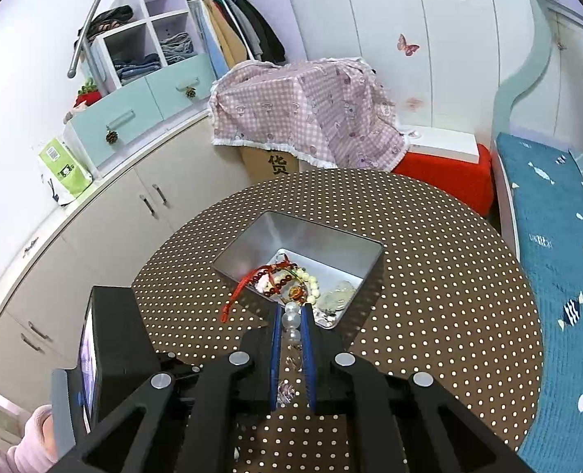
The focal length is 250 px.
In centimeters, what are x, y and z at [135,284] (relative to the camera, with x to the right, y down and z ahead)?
(-26.1, 7.9, 36.0)

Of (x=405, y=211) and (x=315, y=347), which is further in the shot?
(x=405, y=211)

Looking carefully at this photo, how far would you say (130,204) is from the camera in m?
0.827

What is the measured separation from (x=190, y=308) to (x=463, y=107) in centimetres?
154.8

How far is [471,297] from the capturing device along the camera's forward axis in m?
0.211

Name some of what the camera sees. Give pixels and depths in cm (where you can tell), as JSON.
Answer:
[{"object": "blue cover", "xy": [556, 247]}, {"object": "red stool", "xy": [446, 173], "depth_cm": 104.3}, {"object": "pink sleeve", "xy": [32, 444]}, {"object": "tin", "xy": [372, 253]}]

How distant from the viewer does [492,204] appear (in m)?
1.012

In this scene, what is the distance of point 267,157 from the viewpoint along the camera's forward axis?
1137mm

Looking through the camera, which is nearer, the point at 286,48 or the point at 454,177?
the point at 454,177

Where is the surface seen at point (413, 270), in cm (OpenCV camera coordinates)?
(13.7, 3.7, 25.9)

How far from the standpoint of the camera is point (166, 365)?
177 mm

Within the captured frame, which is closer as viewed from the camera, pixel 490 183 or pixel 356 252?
pixel 356 252

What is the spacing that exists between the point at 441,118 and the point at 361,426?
158.8 cm

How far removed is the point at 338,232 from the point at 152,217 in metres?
0.920

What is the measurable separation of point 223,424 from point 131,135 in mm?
1129

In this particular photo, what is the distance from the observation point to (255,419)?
182 millimetres

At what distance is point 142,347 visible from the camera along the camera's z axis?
9.1 centimetres

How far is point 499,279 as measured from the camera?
21.1 cm
